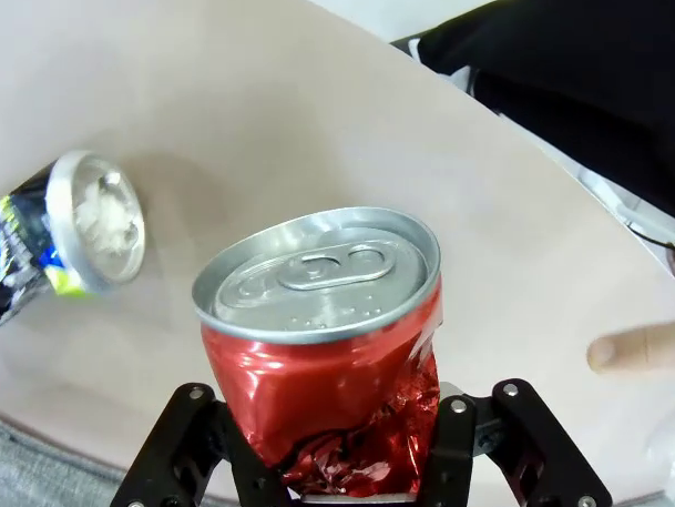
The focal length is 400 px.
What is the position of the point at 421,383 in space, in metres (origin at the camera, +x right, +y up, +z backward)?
(0.023, -0.035, -0.104)

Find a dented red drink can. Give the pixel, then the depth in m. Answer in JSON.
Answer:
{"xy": [324, 350], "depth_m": 0.087}

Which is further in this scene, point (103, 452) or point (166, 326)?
point (103, 452)

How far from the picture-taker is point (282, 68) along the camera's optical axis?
131 millimetres

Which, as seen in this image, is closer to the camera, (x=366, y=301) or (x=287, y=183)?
(x=366, y=301)

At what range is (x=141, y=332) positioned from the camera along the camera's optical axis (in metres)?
0.166

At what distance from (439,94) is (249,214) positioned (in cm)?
8.6

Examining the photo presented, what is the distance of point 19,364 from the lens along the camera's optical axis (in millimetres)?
163

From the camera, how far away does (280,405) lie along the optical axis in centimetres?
9.0

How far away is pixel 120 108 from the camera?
0.126 meters

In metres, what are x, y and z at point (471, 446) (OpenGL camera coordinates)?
(0.034, -0.049, -0.090)

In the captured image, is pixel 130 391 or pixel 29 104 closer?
pixel 29 104

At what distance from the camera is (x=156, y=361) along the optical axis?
17.4cm

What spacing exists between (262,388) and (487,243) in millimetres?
124

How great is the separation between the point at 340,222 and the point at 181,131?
2.68 inches

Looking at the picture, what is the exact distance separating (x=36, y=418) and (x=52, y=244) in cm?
16.7

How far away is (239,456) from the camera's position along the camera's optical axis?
9.1 centimetres

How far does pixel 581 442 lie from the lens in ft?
0.880
